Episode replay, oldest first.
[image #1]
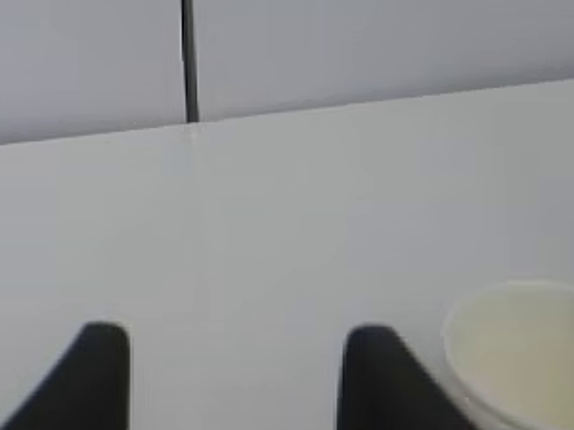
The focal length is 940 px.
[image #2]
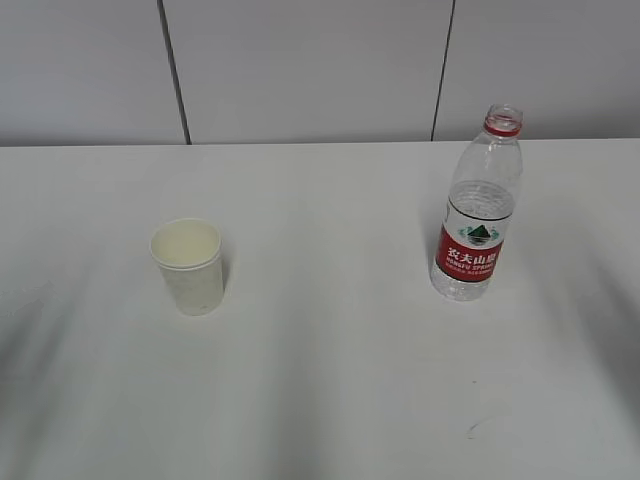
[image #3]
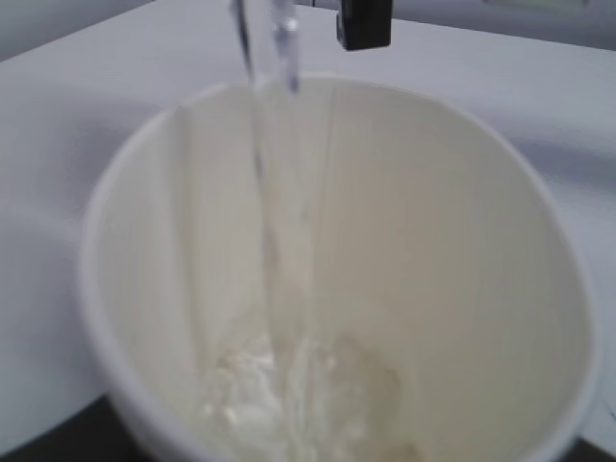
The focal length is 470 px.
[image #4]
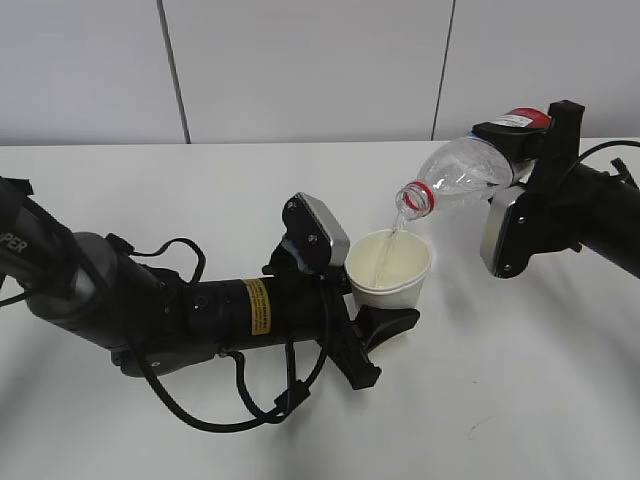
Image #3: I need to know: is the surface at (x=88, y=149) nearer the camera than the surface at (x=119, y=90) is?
Yes.
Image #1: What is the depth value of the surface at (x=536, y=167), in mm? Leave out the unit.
534
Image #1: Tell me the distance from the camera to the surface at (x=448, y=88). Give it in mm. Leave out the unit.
647
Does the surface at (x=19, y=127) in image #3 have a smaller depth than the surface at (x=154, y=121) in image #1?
Yes.
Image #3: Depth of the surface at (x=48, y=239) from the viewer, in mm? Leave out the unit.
183
